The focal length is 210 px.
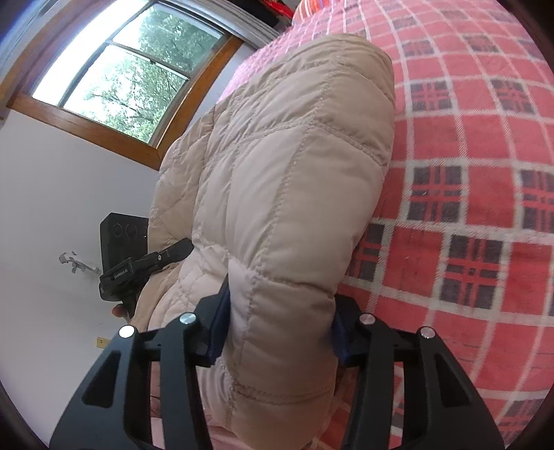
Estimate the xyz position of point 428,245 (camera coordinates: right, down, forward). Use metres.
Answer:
(0.098, 0.012, 0.113)

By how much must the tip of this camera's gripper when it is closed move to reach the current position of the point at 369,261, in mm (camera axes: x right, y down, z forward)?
(64, -12, 12)

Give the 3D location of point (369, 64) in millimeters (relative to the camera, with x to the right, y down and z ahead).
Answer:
(55, -99, 91)

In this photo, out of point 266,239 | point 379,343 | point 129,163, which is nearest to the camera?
point 379,343

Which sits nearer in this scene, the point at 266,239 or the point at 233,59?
the point at 266,239

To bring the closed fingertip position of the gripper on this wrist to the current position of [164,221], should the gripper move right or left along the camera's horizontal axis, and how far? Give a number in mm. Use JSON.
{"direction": "left", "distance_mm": 126}

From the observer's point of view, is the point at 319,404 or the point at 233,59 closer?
the point at 319,404

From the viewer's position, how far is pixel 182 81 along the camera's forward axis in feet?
4.17

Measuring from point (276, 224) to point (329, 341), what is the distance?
0.195 ft

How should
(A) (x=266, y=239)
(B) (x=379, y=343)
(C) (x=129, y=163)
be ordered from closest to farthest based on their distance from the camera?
1. (B) (x=379, y=343)
2. (A) (x=266, y=239)
3. (C) (x=129, y=163)

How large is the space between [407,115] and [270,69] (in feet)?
0.41

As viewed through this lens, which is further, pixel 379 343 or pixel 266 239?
pixel 266 239

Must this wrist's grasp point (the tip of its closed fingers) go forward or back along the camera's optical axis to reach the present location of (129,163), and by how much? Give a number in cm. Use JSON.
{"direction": "forward", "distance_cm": 94.2}

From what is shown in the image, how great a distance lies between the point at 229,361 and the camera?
86 mm

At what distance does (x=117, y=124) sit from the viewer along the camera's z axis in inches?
40.89

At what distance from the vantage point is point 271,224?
0.289 ft

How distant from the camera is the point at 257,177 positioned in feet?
0.34

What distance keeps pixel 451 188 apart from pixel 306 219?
112mm

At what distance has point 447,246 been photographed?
104 mm

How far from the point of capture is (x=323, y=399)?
0.09 m

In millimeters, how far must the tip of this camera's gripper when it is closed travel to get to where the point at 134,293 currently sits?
197

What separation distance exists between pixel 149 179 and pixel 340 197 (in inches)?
55.82

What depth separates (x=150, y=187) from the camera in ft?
3.88

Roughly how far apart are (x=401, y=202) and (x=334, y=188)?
82 mm

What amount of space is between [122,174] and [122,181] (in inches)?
1.77

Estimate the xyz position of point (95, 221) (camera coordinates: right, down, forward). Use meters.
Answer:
(-1.156, -0.042, 0.971)

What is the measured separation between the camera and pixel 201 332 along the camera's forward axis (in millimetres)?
73
